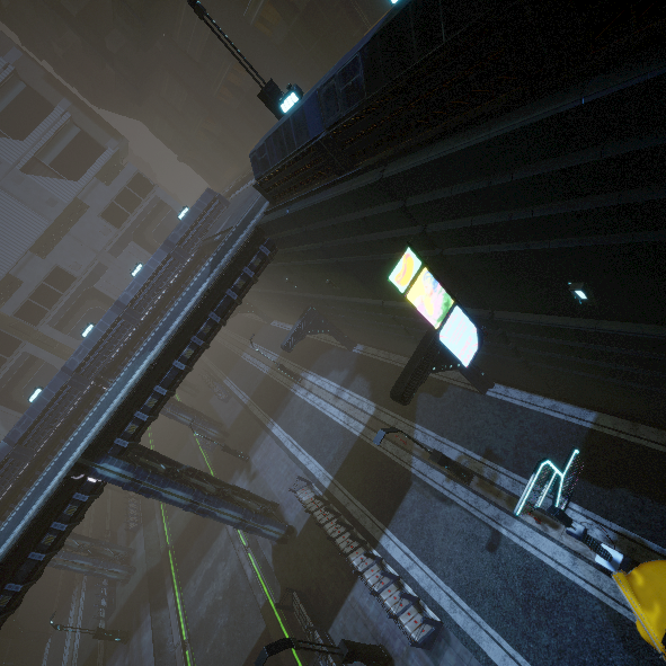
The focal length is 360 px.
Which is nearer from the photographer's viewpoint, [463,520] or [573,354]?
[573,354]

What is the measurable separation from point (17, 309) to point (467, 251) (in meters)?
54.6

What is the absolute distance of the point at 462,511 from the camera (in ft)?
48.2

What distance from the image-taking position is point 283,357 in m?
35.3

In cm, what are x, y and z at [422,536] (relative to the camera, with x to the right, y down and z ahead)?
(387, 886, 1526)

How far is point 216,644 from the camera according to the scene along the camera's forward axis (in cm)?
2136

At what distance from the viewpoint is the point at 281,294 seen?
28.1 meters

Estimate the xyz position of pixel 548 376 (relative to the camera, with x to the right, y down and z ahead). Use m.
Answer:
(8.31, 1.71, 13.63)

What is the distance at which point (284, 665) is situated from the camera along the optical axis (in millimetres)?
16662

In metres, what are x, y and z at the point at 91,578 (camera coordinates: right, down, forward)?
(-24.58, 25.14, 36.74)

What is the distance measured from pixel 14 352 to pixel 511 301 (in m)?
56.1

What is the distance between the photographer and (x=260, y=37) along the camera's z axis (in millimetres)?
28169

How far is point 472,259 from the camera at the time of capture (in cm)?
969

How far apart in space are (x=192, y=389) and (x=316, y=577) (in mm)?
33253

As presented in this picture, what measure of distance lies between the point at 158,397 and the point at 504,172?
51.4ft

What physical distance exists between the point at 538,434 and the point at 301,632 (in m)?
15.0

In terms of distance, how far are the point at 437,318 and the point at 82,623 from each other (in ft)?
141

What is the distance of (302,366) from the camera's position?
31537 millimetres

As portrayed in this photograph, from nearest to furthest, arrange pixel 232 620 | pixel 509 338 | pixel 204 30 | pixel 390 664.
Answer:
pixel 509 338 < pixel 390 664 < pixel 232 620 < pixel 204 30

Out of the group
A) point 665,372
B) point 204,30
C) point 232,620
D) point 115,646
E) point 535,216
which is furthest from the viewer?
point 204,30

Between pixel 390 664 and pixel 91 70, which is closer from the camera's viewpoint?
pixel 390 664

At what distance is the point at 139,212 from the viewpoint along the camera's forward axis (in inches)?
1958

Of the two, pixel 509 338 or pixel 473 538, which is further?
pixel 473 538
